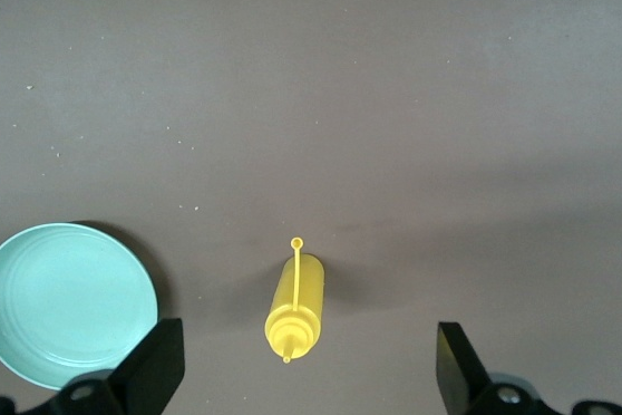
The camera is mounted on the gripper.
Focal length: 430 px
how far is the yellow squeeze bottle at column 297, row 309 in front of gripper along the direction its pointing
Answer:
It's 19 cm.
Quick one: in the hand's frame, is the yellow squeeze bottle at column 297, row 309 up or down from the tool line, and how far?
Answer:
Move 8 cm down.
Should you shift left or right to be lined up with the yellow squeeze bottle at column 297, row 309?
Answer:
Left, I think.
